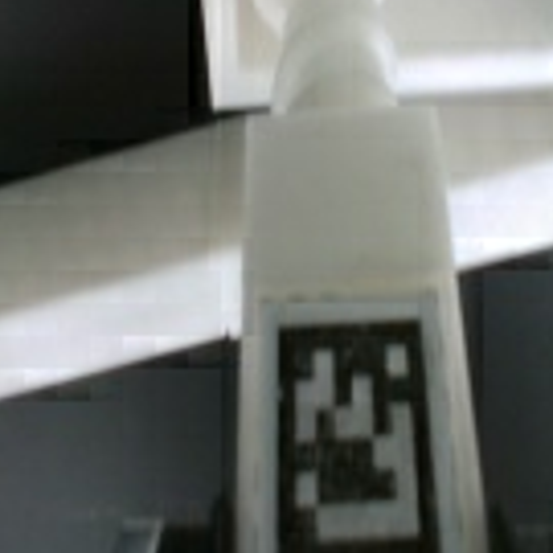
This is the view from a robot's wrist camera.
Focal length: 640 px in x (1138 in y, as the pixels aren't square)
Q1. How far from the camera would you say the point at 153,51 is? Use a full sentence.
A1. The range from the camera to the point at 153,51 is 18.3 cm.

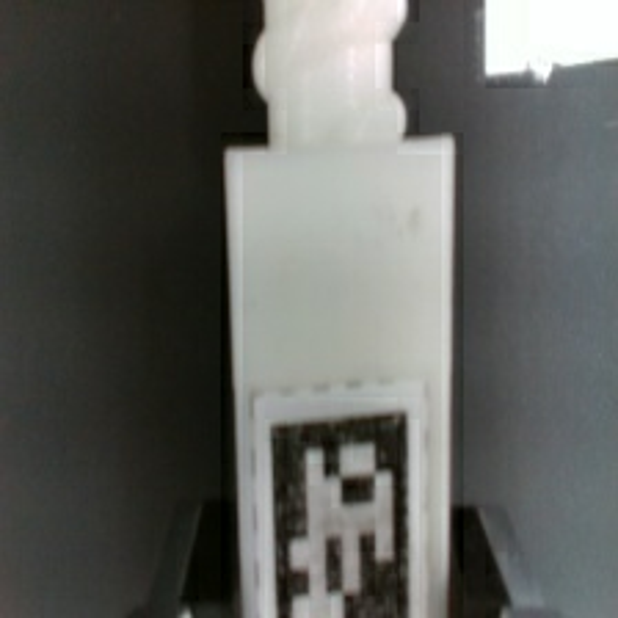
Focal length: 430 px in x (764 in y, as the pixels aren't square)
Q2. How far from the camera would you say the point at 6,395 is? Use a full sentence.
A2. The range from the camera to the point at 6,395 is 9.0 cm.

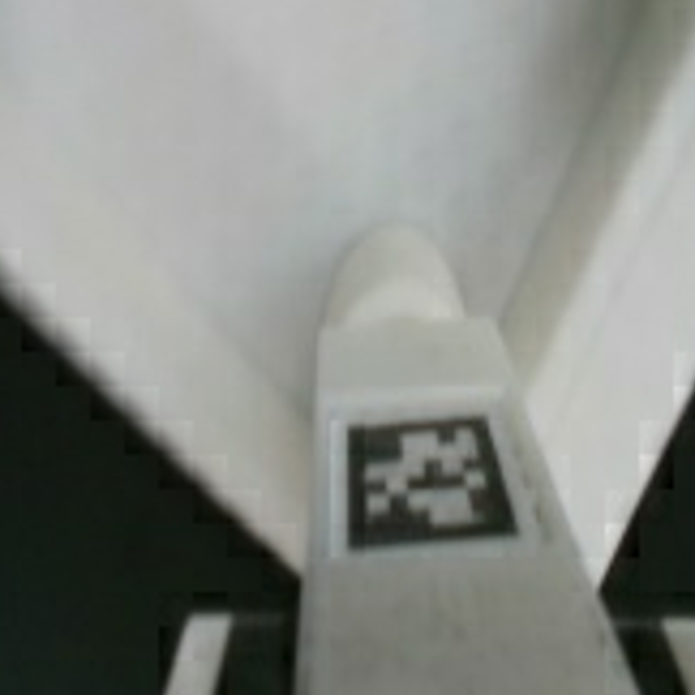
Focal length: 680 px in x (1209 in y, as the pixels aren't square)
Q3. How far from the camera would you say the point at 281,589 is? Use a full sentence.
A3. The range from the camera to the point at 281,589 is 17.1 cm.

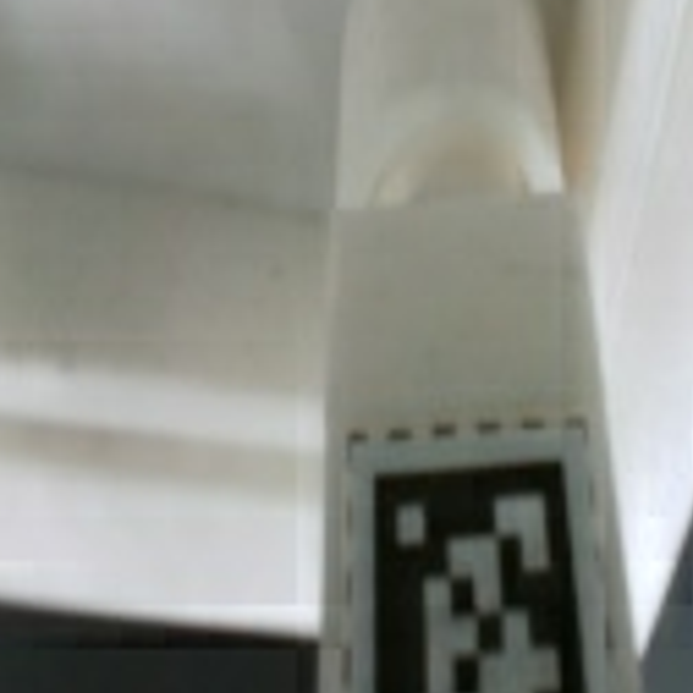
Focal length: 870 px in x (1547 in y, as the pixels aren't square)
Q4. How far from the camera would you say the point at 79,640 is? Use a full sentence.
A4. The range from the camera to the point at 79,640 is 21.0 cm.

